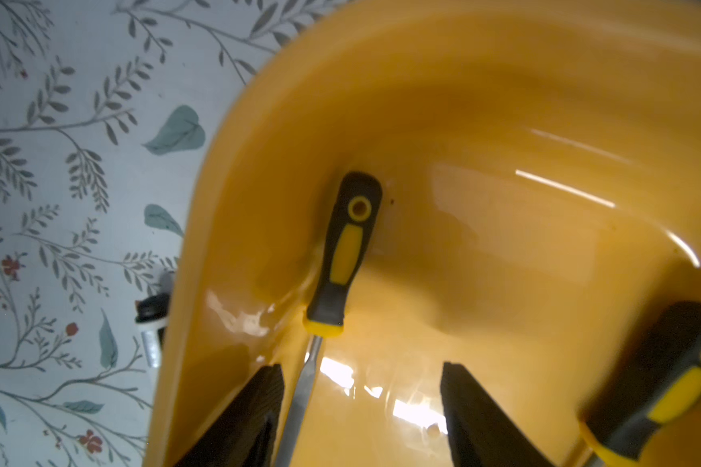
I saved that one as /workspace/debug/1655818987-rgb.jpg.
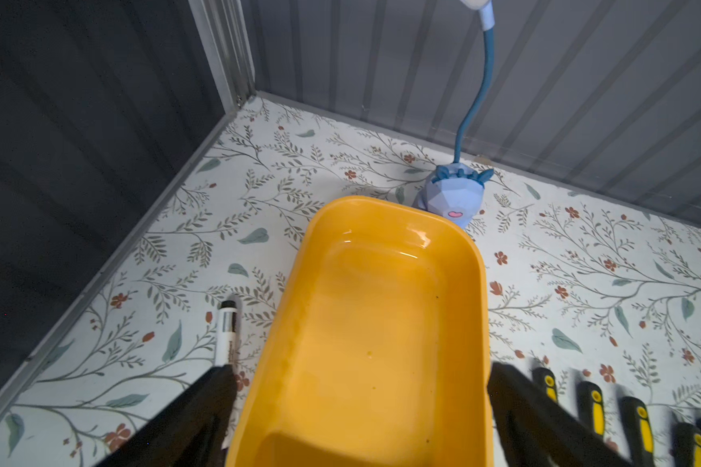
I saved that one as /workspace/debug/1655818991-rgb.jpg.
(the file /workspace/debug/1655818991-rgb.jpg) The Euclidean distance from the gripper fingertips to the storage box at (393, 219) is 7.6 inches.
